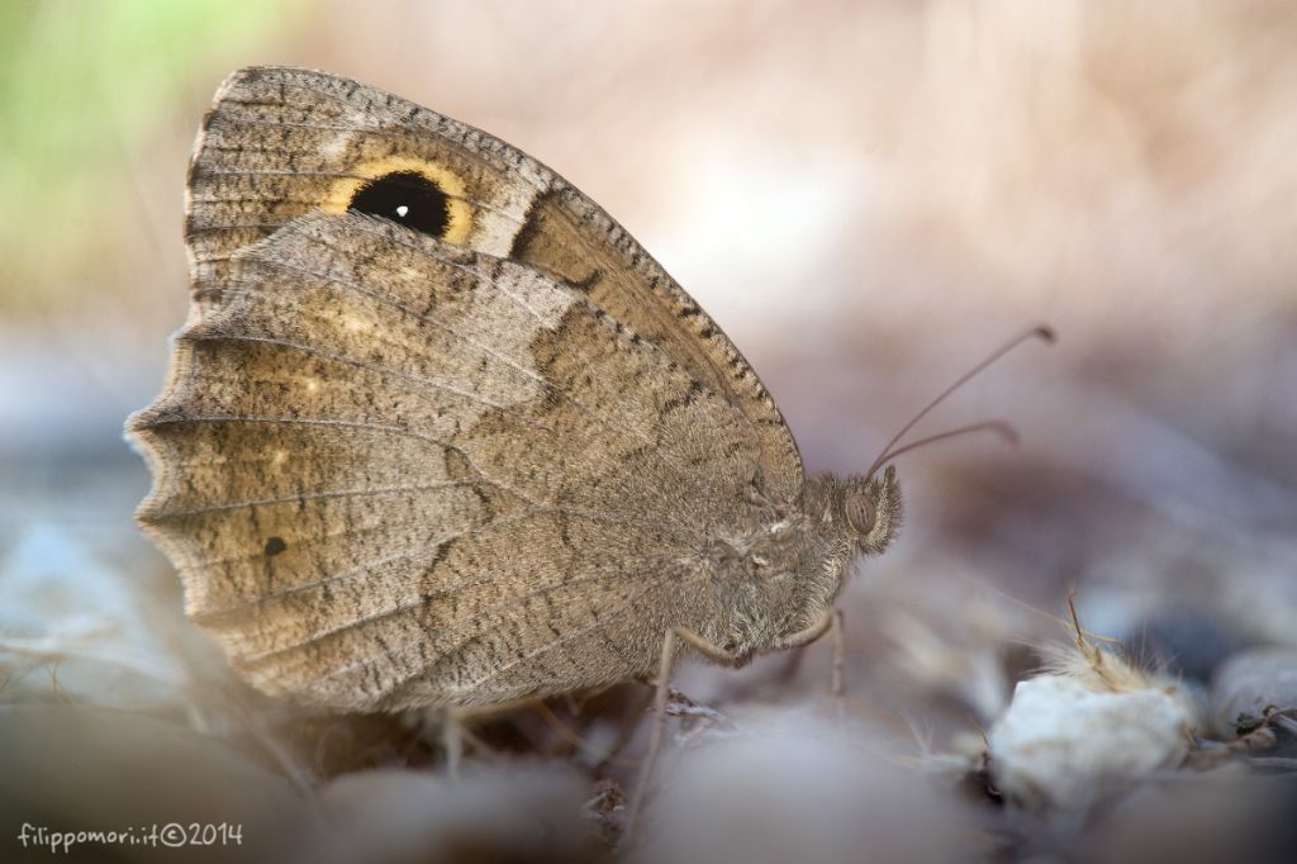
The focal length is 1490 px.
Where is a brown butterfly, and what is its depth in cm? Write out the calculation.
Pixel: (461, 426)
Endpoints: (185, 233), (813, 639)
Size in pixels = √((813 − 185)² + (639 − 233)²) = 748 px
Real size ≈ 3.2 cm
Distance = focal length × real size / size in pixels = 1490 × 3.2 / 748 = 6.4 cm
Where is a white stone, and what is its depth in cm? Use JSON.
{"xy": [1082, 740], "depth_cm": 5.3}
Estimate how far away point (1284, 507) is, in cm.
7.6
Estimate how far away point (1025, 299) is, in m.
0.085
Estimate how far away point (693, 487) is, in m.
0.069
